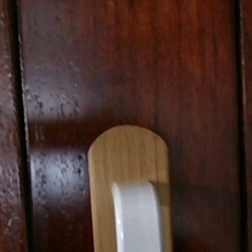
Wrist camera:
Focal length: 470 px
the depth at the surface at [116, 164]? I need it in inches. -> Roughly 6.7in
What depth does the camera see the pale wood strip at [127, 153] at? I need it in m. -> Roughly 0.170m
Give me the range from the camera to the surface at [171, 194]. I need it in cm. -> Roughly 17.3cm
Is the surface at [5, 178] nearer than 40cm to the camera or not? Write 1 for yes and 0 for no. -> 1
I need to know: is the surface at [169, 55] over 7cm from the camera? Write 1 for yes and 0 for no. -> 1
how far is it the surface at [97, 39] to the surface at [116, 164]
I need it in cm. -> Roughly 4.5cm
